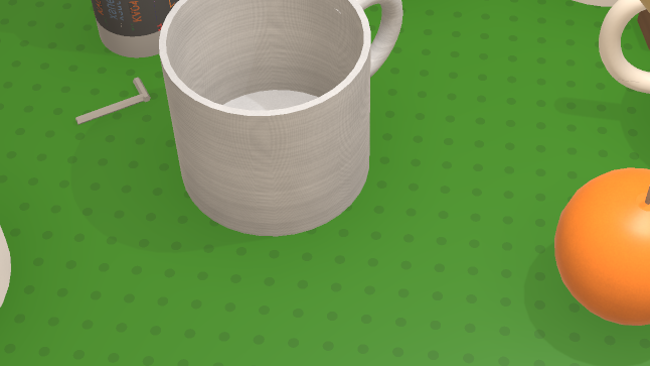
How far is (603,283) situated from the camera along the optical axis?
466 millimetres

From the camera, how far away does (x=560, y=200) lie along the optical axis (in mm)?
543

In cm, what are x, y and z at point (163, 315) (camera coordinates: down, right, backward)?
(5.6, -6.9, -50.9)

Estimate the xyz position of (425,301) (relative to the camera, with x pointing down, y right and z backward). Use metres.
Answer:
(0.051, 0.043, -0.510)

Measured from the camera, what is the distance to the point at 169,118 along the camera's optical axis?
0.579 m

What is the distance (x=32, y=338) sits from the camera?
0.504 meters

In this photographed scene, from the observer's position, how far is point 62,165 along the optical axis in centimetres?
56.2

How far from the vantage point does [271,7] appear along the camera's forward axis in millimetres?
541

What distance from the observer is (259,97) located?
581 millimetres

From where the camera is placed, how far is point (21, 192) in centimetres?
55.3

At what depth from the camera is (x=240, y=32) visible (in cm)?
55.0
